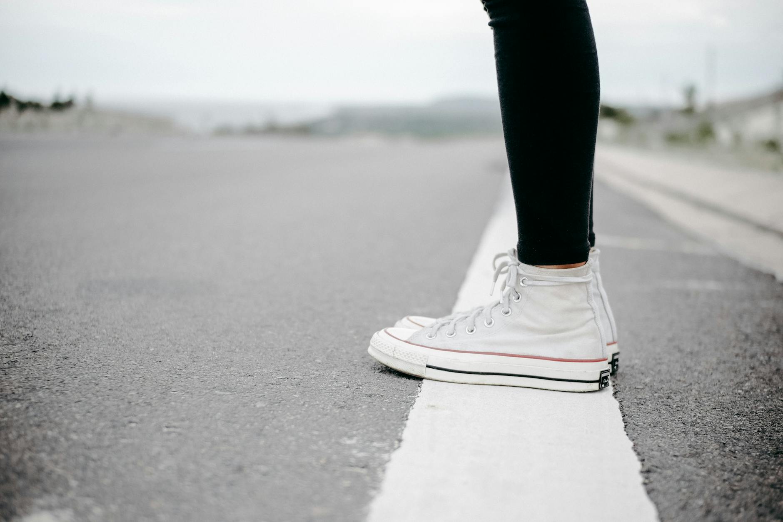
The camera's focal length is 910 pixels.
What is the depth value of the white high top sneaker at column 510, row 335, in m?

1.043 metres

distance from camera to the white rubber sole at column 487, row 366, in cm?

103.2 centimetres

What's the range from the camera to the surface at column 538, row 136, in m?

0.982 metres

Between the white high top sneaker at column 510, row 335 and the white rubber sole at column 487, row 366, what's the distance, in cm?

4.6 centimetres

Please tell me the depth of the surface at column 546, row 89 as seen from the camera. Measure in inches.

38.1 inches

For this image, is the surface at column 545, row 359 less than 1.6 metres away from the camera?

Yep

